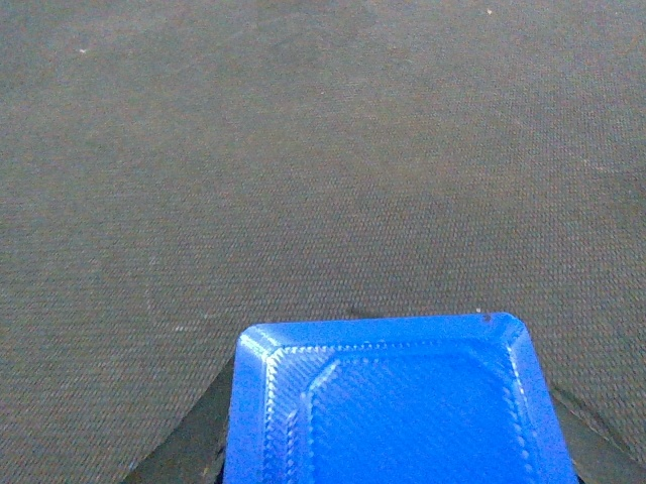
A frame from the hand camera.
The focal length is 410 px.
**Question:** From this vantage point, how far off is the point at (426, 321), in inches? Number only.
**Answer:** 2.8

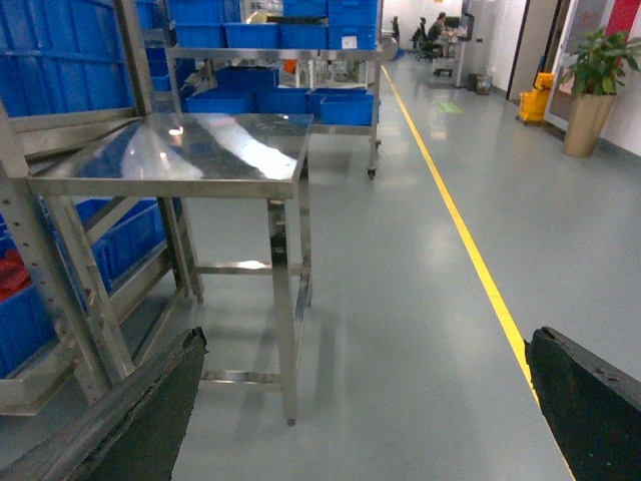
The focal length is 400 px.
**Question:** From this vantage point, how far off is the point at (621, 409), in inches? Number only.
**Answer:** 2.9

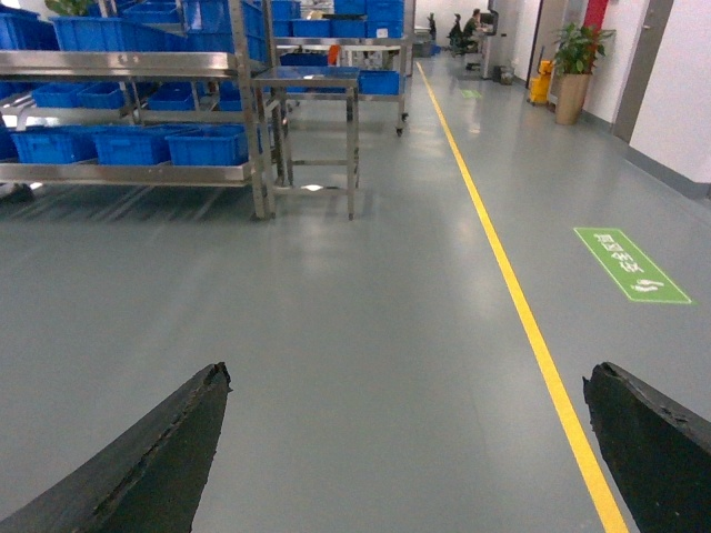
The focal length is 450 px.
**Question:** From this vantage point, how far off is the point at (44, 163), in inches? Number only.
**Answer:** 95.9

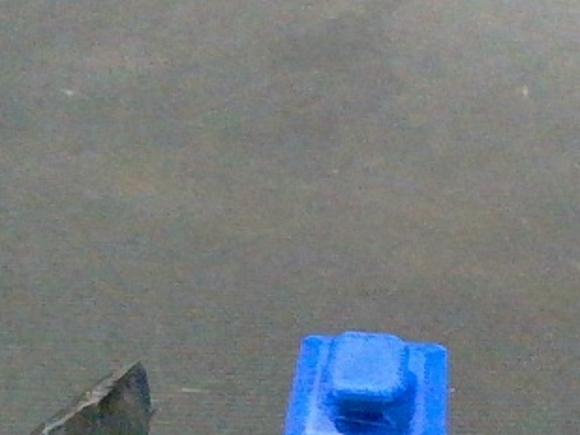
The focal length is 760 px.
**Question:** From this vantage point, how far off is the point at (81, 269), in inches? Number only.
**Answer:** 14.7

